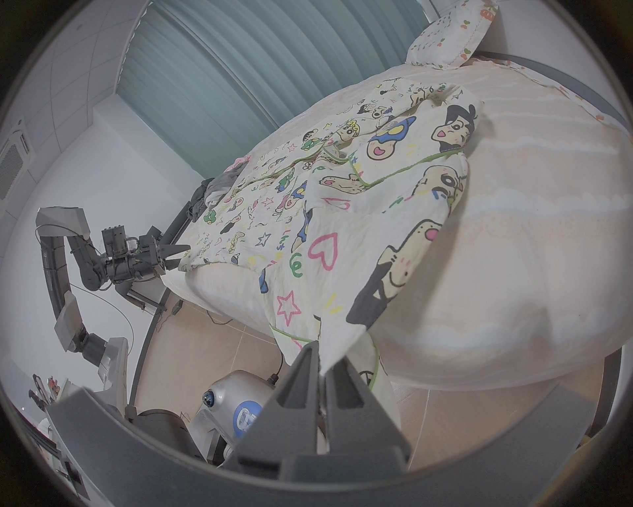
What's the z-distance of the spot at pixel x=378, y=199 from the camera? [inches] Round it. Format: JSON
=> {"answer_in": 4}
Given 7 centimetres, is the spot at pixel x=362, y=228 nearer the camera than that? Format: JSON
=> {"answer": false}
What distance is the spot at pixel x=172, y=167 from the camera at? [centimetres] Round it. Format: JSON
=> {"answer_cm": 191}
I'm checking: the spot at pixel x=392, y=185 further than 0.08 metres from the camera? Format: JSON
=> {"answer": true}
